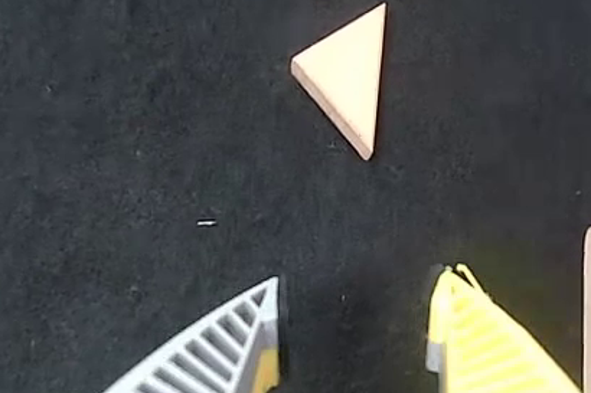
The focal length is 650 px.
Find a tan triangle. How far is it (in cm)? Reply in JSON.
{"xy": [345, 77], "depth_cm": 18.5}
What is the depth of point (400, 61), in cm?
19.5
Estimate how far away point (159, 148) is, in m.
0.176
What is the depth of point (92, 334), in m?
0.159
